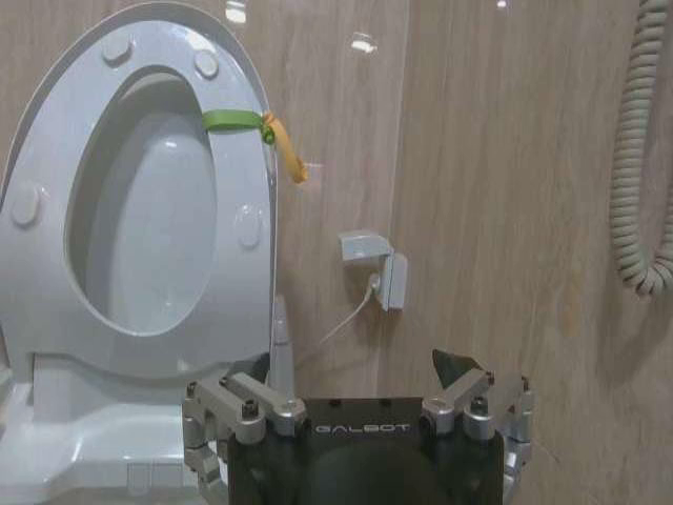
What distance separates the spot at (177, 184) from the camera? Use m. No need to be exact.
0.56 m

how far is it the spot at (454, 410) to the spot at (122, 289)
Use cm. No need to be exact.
57 cm

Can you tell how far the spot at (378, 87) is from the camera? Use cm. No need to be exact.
87 cm

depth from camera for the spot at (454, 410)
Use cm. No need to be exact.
13 cm

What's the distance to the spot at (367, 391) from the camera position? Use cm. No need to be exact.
91 cm

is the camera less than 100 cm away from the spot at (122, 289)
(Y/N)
Y

